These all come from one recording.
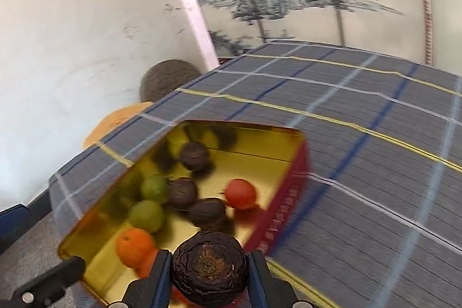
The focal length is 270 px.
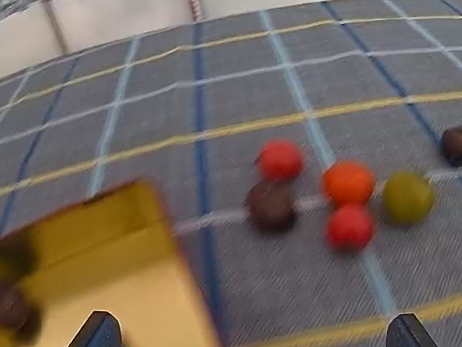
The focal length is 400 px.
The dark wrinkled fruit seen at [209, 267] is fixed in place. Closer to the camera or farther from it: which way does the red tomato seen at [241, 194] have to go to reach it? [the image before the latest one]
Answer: Closer.
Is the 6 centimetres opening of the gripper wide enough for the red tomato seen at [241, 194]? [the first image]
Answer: Yes.
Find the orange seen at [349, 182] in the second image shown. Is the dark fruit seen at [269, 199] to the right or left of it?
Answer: Left.
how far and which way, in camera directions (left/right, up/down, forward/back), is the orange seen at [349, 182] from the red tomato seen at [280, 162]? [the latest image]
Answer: Right by 4.6 centimetres, down by 1.7 centimetres and back by 3.2 centimetres.
